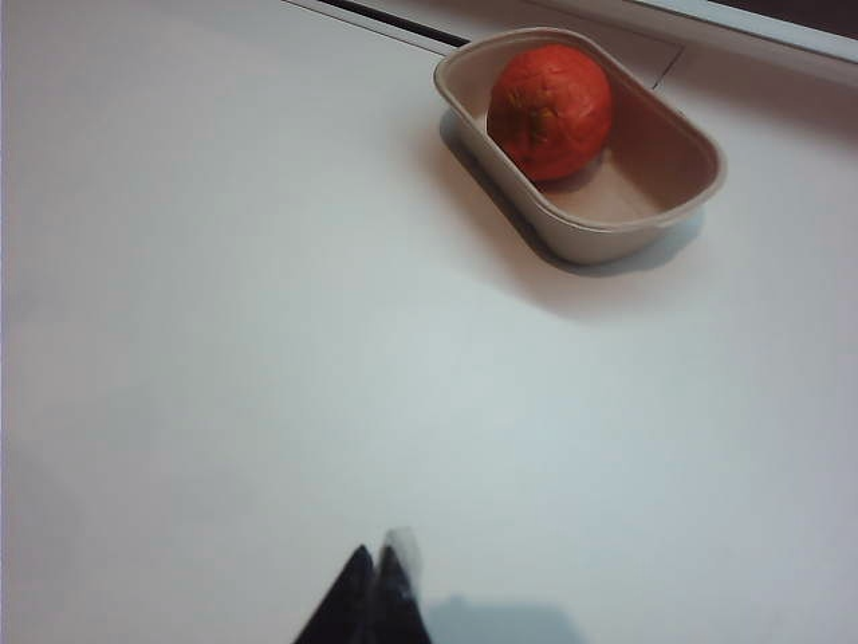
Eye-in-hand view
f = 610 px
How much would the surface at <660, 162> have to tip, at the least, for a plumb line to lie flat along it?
16°
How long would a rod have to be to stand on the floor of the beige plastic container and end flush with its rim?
5 centimeters
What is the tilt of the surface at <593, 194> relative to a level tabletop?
0°
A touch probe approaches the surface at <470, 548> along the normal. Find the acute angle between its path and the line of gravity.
0°
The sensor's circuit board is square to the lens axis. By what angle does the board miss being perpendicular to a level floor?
53°
